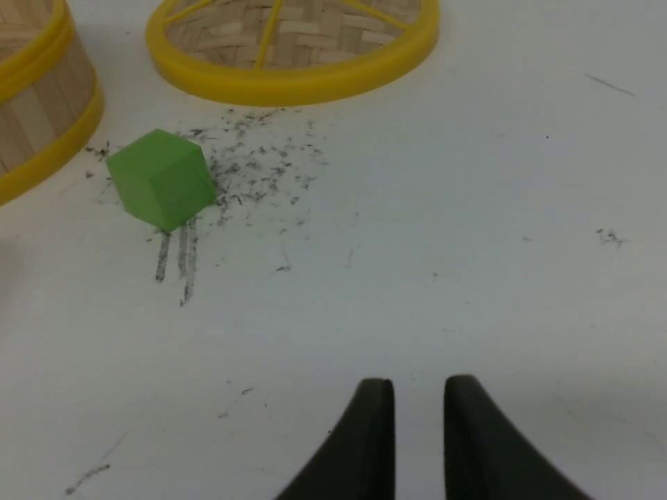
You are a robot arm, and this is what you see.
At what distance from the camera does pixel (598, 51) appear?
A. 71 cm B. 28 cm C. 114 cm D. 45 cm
D.
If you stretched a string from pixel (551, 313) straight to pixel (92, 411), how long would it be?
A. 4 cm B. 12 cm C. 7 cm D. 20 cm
D.
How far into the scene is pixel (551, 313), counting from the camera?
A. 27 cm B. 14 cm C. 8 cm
A.
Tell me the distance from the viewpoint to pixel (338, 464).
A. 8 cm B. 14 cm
A.
